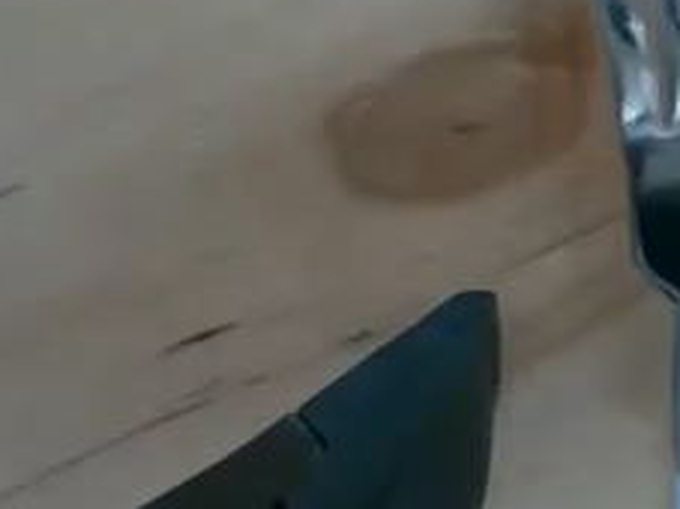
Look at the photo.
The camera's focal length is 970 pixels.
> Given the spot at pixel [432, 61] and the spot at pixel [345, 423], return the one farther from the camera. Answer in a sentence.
Ranking the spot at pixel [432, 61] and the spot at pixel [345, 423] by depth, the farther comes out as the spot at pixel [432, 61].
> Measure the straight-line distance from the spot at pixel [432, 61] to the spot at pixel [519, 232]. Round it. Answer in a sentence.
The spot at pixel [432, 61] and the spot at pixel [519, 232] are 2cm apart.
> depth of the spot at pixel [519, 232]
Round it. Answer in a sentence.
Seen from the camera, the spot at pixel [519, 232] lies at a depth of 10cm.
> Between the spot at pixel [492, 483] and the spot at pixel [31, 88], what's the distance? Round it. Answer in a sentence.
The segment joining the spot at pixel [492, 483] and the spot at pixel [31, 88] has a length of 6cm.
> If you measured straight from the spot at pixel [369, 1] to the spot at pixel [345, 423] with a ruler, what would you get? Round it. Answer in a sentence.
The actual distance between the spot at pixel [369, 1] and the spot at pixel [345, 423] is close to 4cm.
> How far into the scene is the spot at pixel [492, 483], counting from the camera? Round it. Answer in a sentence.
The camera is separated from the spot at pixel [492, 483] by 11cm.
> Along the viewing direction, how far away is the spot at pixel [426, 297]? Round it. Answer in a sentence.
The z-distance from the camera to the spot at pixel [426, 297] is 10cm.
